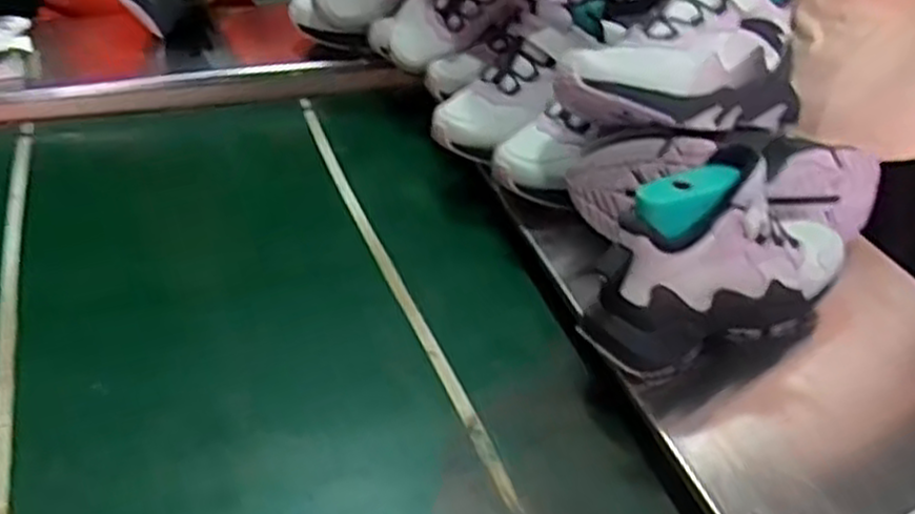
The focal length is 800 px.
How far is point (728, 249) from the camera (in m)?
0.564
